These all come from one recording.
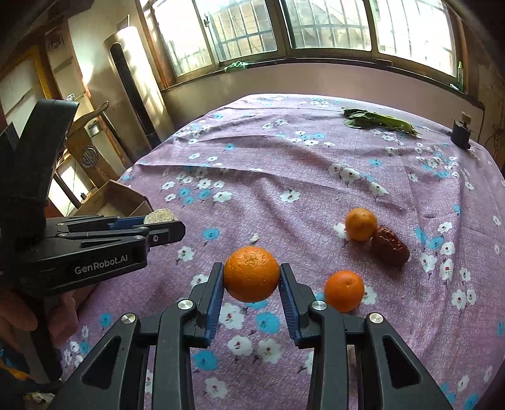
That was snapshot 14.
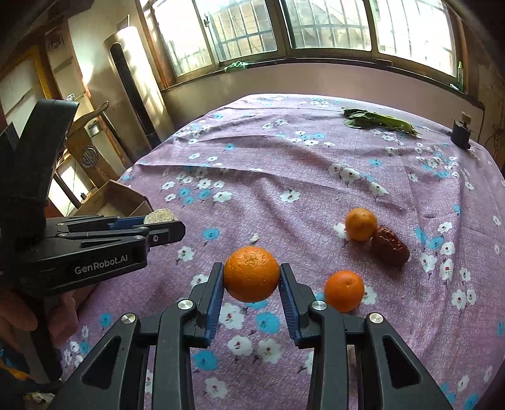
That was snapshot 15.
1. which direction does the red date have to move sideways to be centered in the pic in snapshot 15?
left
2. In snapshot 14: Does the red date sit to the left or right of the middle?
right
